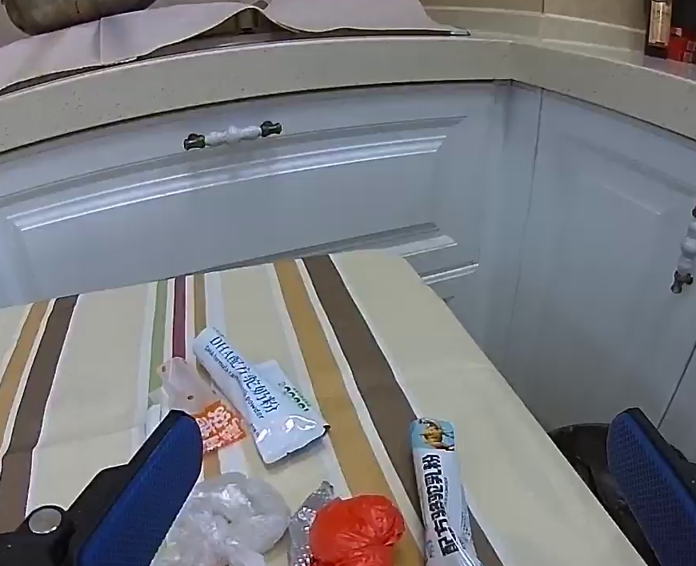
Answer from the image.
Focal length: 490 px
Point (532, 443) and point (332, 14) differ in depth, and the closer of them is point (532, 443).
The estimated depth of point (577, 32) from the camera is 72.8 centimeters.
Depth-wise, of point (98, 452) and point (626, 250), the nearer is point (98, 452).
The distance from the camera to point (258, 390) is 32.6 centimeters.
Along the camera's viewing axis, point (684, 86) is 38.5 centimeters out.
